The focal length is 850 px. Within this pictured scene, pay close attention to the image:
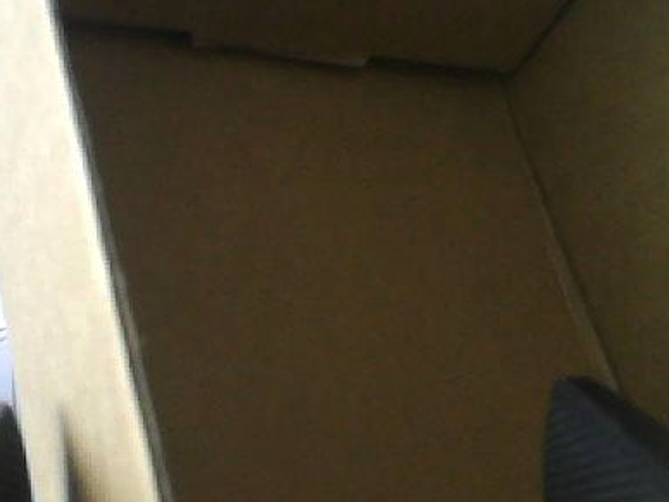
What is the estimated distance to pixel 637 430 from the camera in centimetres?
10.2

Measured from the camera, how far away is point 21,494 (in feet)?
0.376

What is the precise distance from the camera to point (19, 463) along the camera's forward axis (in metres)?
0.114

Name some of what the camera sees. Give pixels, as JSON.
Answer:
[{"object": "brown box", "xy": [383, 307]}]

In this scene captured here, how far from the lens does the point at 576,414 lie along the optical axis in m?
0.110

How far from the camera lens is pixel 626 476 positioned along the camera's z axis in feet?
0.321

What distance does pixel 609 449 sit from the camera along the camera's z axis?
0.335 feet

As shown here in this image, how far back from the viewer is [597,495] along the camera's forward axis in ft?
0.346

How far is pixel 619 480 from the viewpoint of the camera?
0.100 metres
